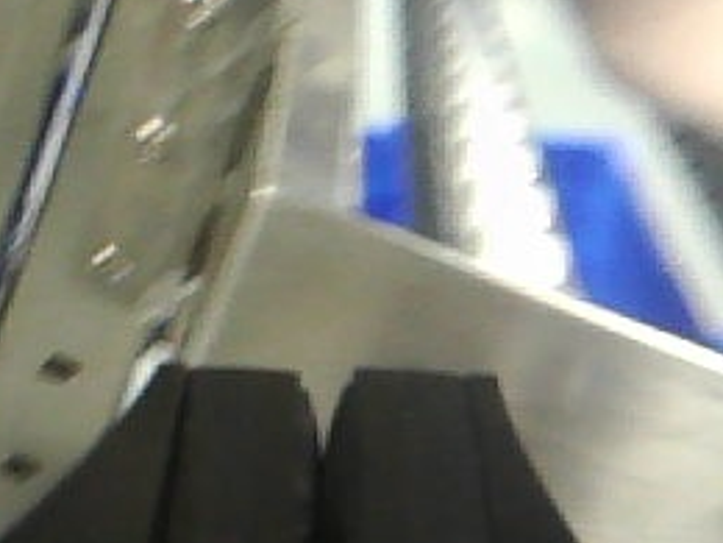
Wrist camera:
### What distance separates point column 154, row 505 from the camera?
In camera coordinates, point column 154, row 505 has a depth of 3.6 inches.

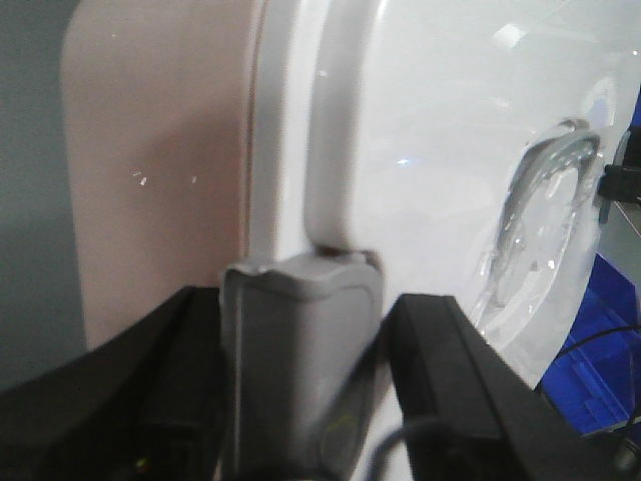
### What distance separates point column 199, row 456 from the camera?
In camera coordinates, point column 199, row 456 has a depth of 3.1 inches.

